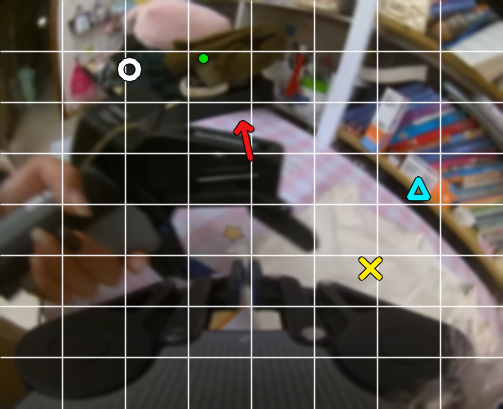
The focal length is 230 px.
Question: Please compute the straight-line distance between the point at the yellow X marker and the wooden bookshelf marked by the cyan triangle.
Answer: Roughly 10.1in.

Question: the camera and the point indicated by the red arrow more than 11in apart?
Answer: yes

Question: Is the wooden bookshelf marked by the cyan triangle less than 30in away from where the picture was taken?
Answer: yes

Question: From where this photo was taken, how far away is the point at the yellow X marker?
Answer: Somewhere near 10.8in.

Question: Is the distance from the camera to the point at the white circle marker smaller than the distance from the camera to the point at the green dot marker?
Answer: no

